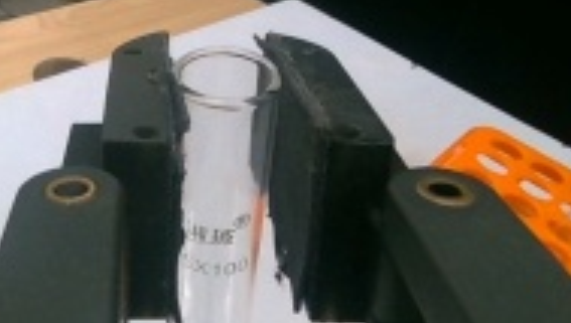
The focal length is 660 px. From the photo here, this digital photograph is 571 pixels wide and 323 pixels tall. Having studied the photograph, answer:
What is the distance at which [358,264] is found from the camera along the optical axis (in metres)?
0.089

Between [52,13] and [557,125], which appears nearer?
[52,13]

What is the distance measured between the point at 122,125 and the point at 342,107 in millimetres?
28

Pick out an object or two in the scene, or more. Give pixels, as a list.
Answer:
- clear glass test tube (216,173)

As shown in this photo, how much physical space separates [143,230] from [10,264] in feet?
0.079

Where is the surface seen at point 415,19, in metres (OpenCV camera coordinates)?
(0.225, -0.254, 1.210)

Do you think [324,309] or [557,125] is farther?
[557,125]

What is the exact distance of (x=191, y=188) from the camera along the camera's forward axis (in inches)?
3.54

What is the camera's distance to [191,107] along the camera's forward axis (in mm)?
84

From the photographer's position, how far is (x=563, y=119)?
43.71 inches

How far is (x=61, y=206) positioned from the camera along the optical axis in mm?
68

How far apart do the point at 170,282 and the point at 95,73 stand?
354 mm

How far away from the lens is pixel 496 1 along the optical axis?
111.5 centimetres

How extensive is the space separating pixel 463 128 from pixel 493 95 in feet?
2.294

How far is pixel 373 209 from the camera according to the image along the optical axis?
0.277ft

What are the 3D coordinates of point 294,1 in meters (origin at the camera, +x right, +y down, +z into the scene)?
(0.008, -0.144, 0.593)

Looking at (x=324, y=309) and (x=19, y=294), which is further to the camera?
(x=324, y=309)

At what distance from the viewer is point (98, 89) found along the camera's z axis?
403 millimetres
